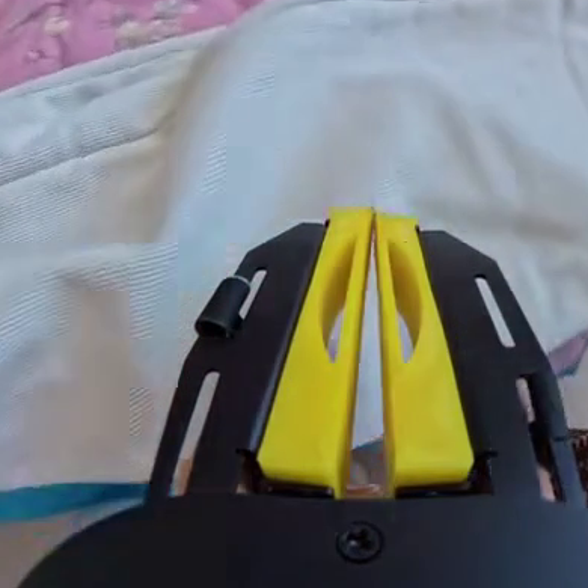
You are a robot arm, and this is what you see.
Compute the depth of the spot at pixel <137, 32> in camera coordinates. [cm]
~32.4 cm.
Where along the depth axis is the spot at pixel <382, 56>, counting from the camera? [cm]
~26.7 cm.
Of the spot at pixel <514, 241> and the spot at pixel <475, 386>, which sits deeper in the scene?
The spot at pixel <514, 241>.
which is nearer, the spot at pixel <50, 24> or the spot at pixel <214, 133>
The spot at pixel <214, 133>.
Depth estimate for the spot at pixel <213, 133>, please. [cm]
~25.5 cm.
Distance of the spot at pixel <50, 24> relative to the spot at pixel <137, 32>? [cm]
~11.6 cm.
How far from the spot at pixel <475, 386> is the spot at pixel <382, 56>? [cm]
~27.0 cm.
